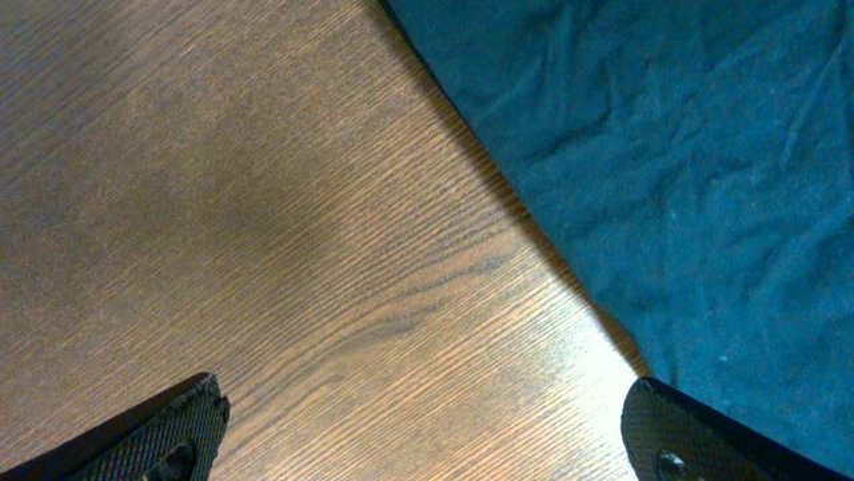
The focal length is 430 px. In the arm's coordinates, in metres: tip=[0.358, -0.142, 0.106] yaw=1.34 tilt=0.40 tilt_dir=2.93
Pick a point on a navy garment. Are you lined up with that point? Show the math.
Navy garment: pixel (657, 112)
Where the gripper would land: (425, 303)
Offset right in the image ≈ 0.099 m
Offset up in the image ≈ 0.087 m
Image right, in the arm's axes = (cos(yaw), sin(yaw)) = (cos(1.34), sin(1.34)) = (0.229, 0.973)
Image up, in the arm's axes = (-sin(yaw), cos(yaw)) = (-0.973, 0.229)
Move = offset right · image right + offset up · image up = 0.099 · (0.229, 0.973) + 0.087 · (-0.973, 0.229) = (-0.062, 0.116) m
Goal = tip + move = (0.358, -0.142) + (-0.062, 0.116) = (0.296, -0.026) m
Distance to move = √((-0.062)² + 0.116²) = 0.132 m
Lined up (within 0.02 m)? 0.132 ≥ 0.02, so no
